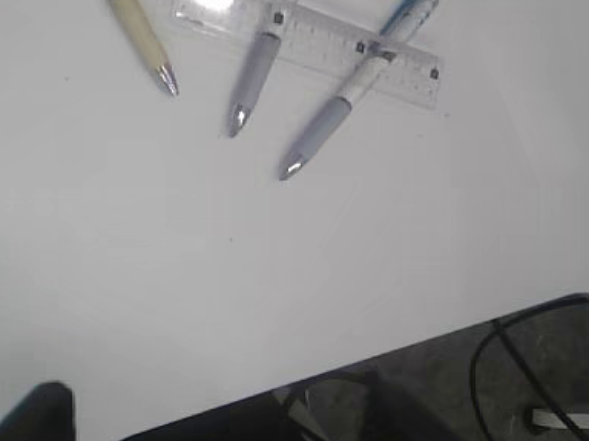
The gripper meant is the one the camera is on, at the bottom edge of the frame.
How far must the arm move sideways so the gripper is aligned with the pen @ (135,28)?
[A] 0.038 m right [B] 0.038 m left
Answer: B
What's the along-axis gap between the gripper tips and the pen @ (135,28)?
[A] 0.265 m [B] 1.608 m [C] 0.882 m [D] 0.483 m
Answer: A
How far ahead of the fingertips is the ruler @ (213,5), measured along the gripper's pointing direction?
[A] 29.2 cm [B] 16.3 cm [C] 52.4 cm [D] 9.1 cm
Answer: A
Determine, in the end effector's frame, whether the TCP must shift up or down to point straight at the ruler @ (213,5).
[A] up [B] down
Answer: A
